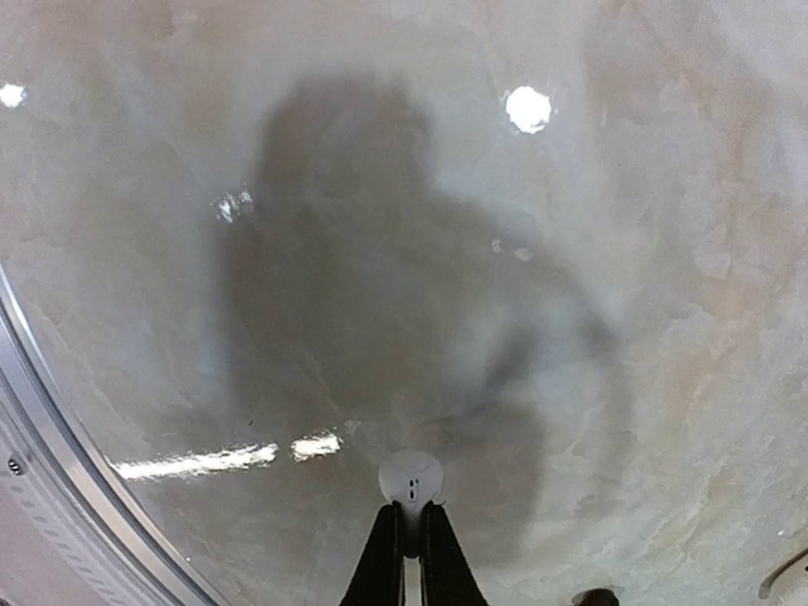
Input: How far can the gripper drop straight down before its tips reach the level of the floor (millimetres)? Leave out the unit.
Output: 25
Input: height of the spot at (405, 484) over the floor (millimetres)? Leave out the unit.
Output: 22
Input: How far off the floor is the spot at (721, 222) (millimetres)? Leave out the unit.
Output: 0
